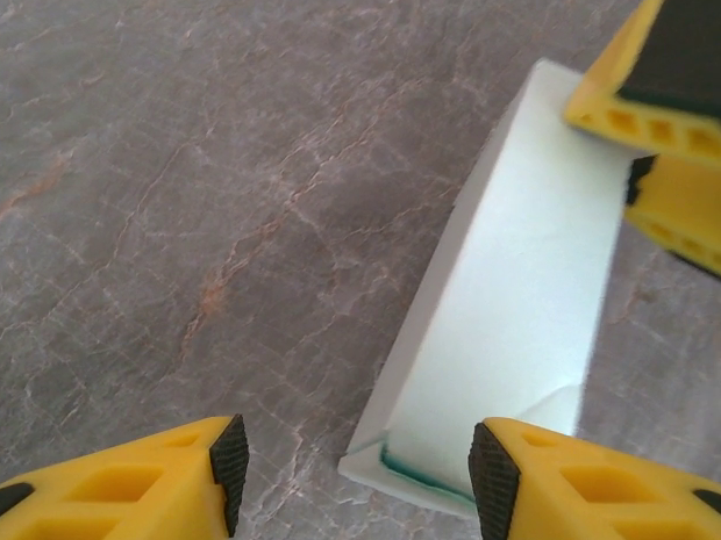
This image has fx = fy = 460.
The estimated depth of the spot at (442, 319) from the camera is 125 mm.
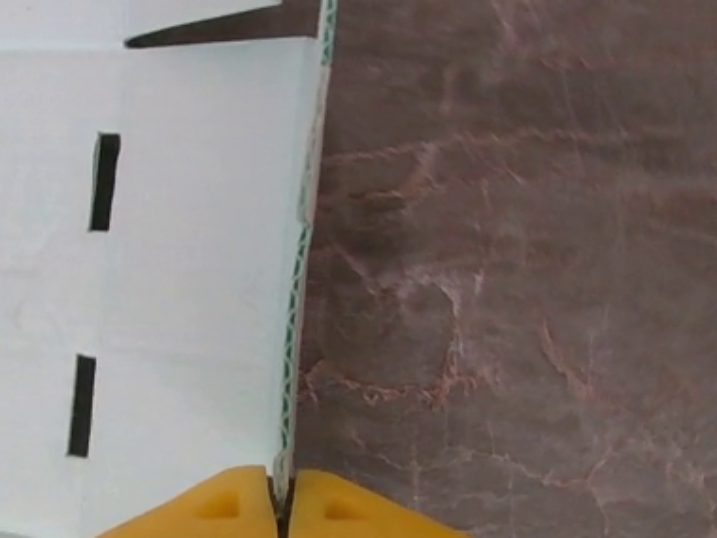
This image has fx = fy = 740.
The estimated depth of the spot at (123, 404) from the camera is 154 mm.
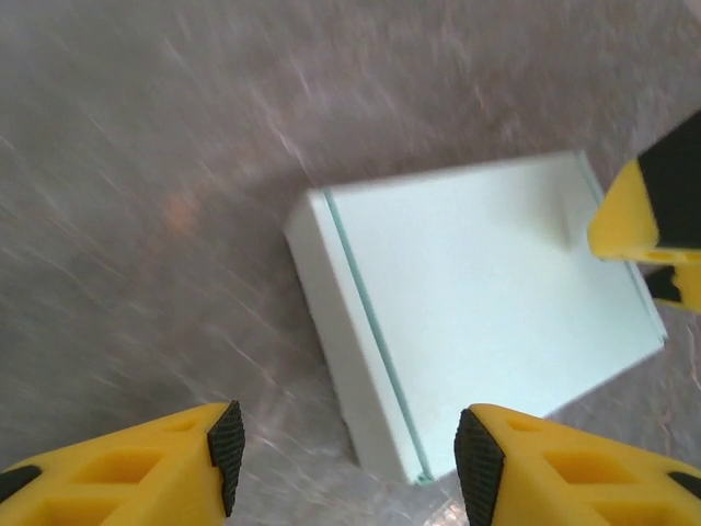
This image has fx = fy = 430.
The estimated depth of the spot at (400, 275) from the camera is 154 mm.
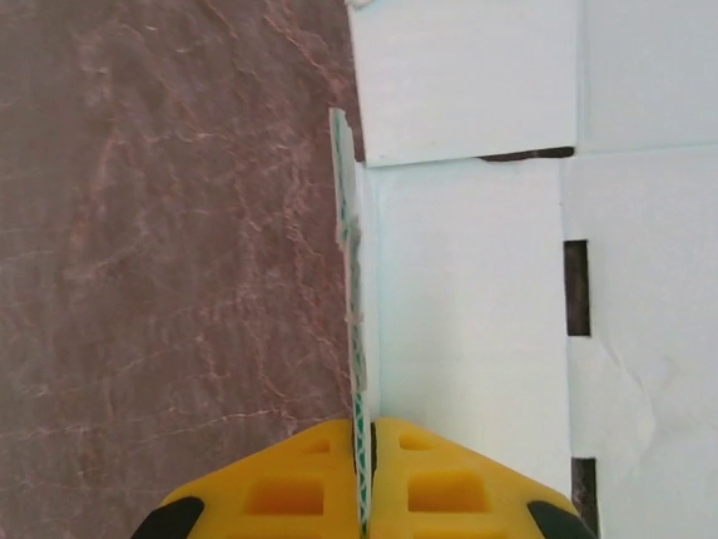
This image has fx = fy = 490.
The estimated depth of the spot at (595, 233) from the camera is 104 mm.
